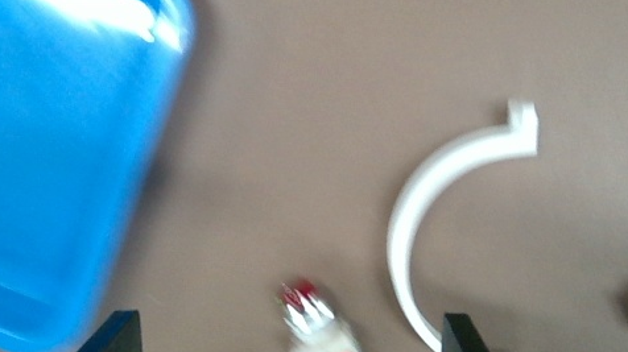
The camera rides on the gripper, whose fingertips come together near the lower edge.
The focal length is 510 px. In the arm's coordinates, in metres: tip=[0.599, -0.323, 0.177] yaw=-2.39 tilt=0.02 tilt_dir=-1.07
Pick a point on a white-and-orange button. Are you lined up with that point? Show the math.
White-and-orange button: pixel (326, 347)
Where the gripper would land: (307, 223)
Error right in the picture ≈ 0.010 m
Error up in the picture ≈ -0.074 m
Picture right, in the arm's axes = (cos(yaw), sin(yaw)) = (cos(-2.39), sin(-2.39)) = (-0.731, -0.683)
Picture up, in the arm's axes = (-sin(yaw), cos(yaw)) = (0.683, -0.731)
Move = error right × picture right + error up × picture up = 0.010 × (-0.731, -0.683) + (-0.074) × (0.683, -0.731) = (-0.058, 0.047) m
Goal = tip + move = (0.599, -0.323) + (-0.058, 0.047) = (0.541, -0.276) m
Length of the move = √((-0.058)² + 0.047²) = 0.075 m
Lined up (within 0.02 m)? 0.075 ≥ 0.02, so no
